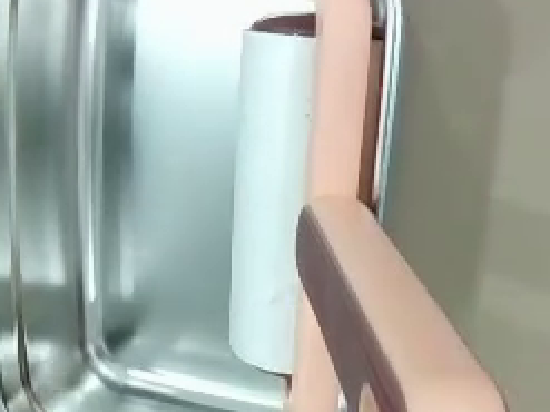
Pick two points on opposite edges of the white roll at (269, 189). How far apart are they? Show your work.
Real size ≈ 9.8 cm
Opposite edges: (259, 365), (279, 34)
Size in pixels = √((279 - 259)² + (365 - 34)²) = 332 px
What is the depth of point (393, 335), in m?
0.129
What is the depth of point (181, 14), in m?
0.264
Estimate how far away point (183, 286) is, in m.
0.292
